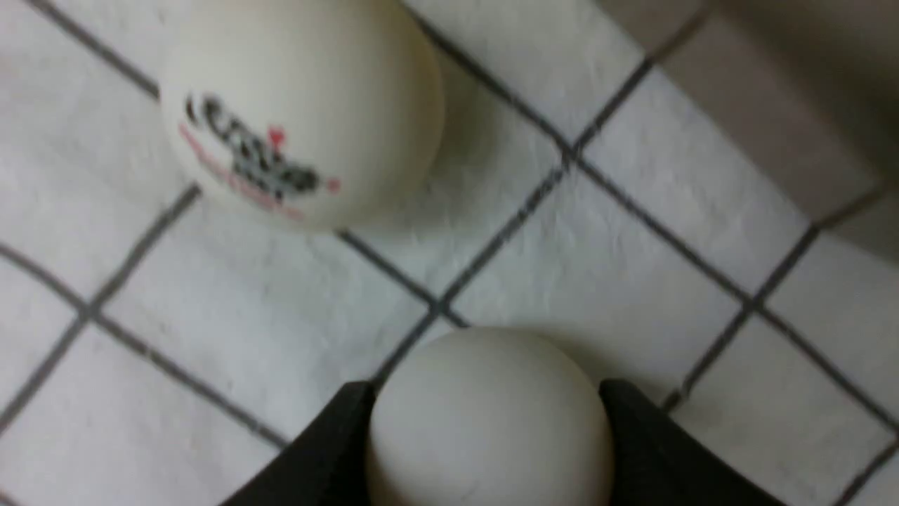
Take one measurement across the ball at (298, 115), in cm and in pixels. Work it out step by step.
Actual size ≈ 3.8 cm
Endpoints: (162, 115), (444, 115)
Size in pixels = 444 − 162 = 282 px
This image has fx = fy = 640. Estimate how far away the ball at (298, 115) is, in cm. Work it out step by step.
Distance = focal length × actual size / size in pixels = 640 × 3.8 / 282 = 8.6 cm
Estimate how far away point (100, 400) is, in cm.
11.4
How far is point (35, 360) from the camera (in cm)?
11.2
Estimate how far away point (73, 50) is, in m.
0.11
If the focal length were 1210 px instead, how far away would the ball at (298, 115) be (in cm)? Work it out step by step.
Distance = focal length × actual size / size in pixels = 1210 × 3.8 / 282 = 16.3 cm
